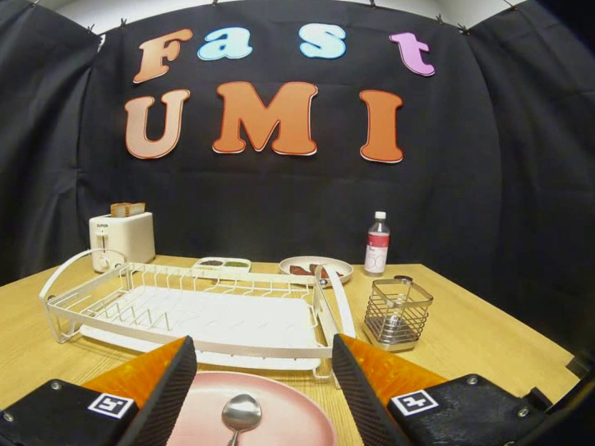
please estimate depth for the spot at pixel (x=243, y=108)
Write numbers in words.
Eight hundred seventeen millimetres
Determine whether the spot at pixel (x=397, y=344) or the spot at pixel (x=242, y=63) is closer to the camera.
The spot at pixel (x=397, y=344)
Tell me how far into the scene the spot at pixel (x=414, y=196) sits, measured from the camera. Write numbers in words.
Eight hundred fifty-six millimetres
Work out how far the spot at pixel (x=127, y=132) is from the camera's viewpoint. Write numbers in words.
Eight hundred twenty-two millimetres
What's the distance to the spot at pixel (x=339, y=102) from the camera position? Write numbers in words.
Eight hundred nineteen millimetres
